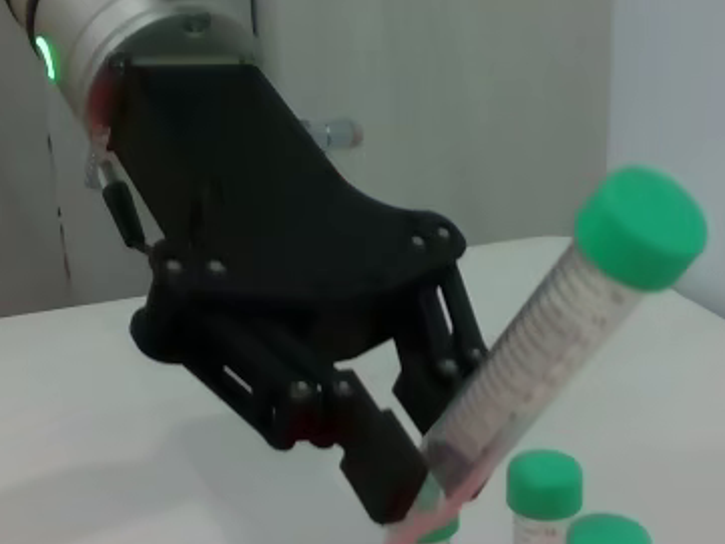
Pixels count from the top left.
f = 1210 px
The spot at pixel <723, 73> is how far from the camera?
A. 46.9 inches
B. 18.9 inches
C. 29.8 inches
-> C
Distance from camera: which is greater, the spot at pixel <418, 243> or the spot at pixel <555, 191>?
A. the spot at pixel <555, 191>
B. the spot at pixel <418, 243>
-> A
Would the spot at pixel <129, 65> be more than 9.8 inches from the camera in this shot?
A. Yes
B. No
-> A
